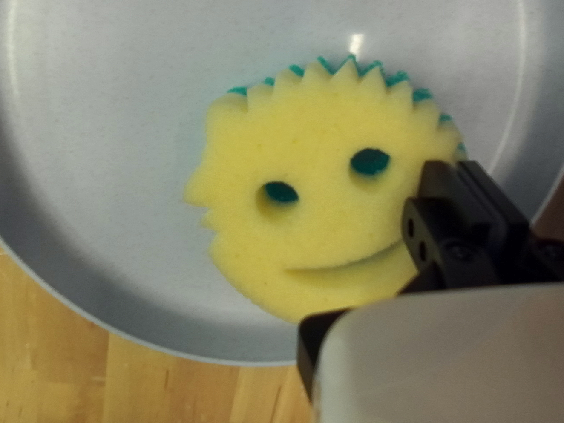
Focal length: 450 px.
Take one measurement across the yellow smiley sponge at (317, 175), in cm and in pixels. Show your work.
Physical size ≈ 9.6 cm
Edge pixels: (264, 308), (361, 69)
Size in the image = √((361 - 264)² + (308 - 69)²) = 258 px
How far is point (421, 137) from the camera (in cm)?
14.9
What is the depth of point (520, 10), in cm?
18.4
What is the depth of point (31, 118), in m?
0.187
